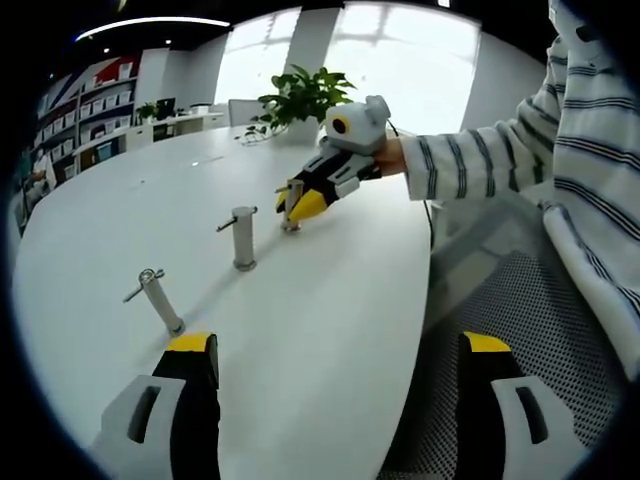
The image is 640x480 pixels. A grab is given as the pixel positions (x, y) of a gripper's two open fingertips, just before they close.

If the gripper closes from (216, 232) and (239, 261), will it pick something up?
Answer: Yes

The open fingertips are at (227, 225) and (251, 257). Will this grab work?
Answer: Yes

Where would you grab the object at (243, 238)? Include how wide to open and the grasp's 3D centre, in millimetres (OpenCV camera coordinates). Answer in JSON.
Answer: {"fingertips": [[209, 241], [271, 239]], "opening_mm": 62, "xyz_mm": [-90, -5, 190]}

